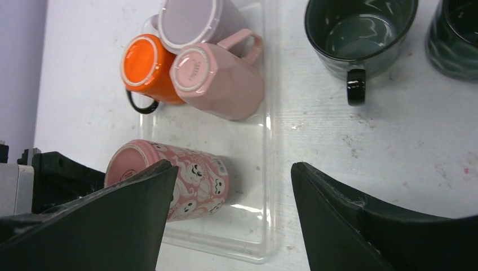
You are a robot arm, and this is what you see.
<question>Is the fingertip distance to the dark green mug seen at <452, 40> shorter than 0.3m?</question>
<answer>Yes</answer>
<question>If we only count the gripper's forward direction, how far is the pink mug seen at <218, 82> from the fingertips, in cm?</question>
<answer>12.6cm</answer>
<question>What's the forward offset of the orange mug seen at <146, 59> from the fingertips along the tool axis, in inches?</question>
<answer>8.2in</answer>
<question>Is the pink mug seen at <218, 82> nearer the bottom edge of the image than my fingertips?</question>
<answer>No</answer>
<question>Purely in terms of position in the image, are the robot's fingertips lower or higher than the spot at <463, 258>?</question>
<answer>Higher</answer>
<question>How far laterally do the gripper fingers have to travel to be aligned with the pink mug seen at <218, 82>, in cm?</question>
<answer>Left: 1.6cm</answer>
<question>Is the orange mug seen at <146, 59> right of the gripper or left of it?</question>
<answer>Left</answer>
